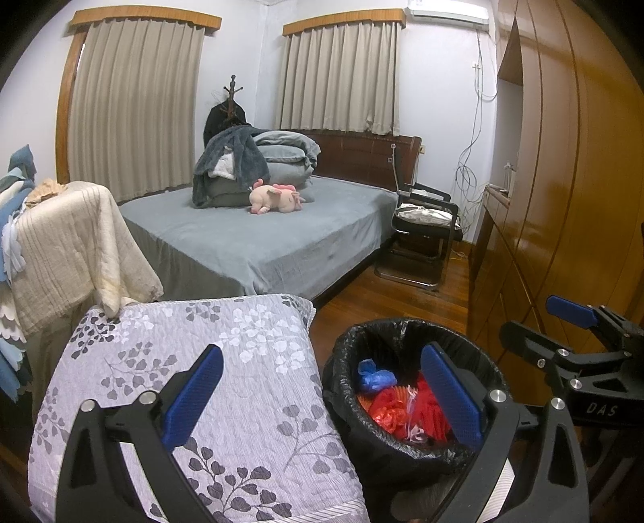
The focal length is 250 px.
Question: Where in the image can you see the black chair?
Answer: column 423, row 229

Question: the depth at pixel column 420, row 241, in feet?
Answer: Approx. 6.8 feet

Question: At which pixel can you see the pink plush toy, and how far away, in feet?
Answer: column 274, row 197, 4.3 feet

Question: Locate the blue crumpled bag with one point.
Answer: column 376, row 376

